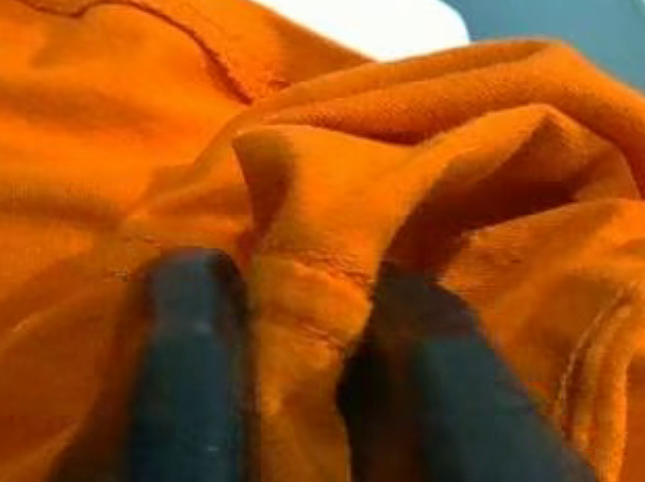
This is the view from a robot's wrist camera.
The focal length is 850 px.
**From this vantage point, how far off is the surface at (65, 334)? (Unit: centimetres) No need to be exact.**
From where the picture was taken, the surface at (65, 334) is about 10 cm away.

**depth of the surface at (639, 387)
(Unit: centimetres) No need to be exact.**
Seen from the camera, the surface at (639, 387) lies at a depth of 9 cm.

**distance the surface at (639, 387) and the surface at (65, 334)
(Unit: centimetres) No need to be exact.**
The Euclidean distance from the surface at (639, 387) to the surface at (65, 334) measures 6 cm.

